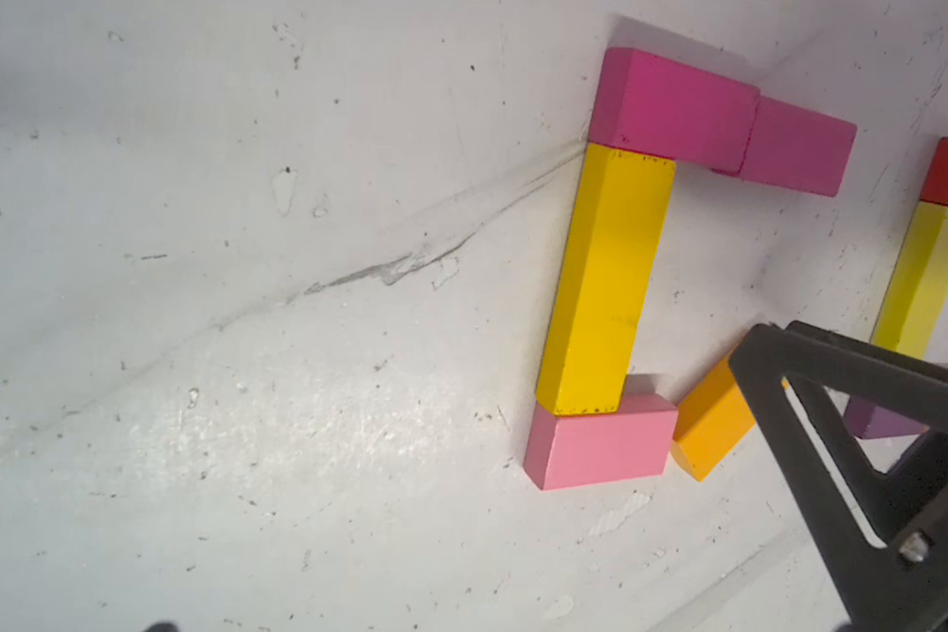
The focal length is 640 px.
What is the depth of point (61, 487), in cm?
16.9
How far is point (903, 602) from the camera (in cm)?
15.5
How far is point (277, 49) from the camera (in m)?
0.161
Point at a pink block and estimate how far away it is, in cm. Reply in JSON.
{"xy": [595, 446], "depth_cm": 23.8}
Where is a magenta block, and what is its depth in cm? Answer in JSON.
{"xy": [803, 143], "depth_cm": 24.1}
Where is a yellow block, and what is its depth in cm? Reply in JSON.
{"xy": [626, 182], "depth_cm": 21.0}
